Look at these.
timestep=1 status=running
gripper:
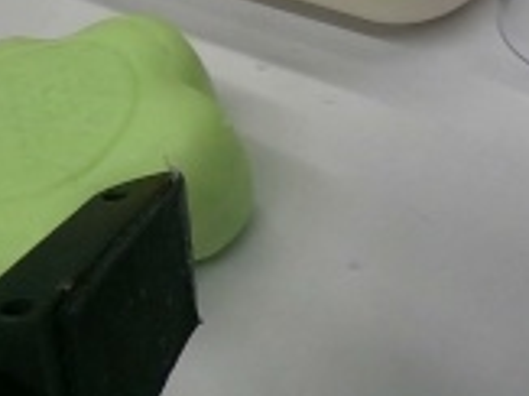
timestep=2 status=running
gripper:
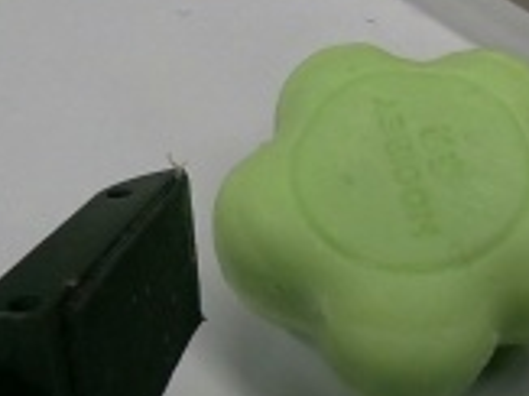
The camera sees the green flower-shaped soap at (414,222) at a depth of 10.3 centimetres.
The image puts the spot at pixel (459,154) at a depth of 10.7 centimetres.
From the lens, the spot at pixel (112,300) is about 7.6 centimetres away.
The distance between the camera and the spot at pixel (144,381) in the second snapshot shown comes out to 8.3 centimetres.
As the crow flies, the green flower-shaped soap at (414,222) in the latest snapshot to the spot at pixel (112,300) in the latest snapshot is 4.7 centimetres.
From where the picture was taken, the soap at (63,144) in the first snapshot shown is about 12.9 centimetres away.
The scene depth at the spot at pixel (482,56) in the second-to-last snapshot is 16.0 centimetres.
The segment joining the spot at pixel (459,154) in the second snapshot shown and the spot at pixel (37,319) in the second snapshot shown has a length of 6.7 centimetres.
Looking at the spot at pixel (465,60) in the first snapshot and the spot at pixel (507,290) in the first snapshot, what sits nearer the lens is the spot at pixel (507,290) in the first snapshot.
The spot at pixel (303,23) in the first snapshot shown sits 18.3 centimetres from the camera.
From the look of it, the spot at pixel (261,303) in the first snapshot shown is 14.0 centimetres from the camera.
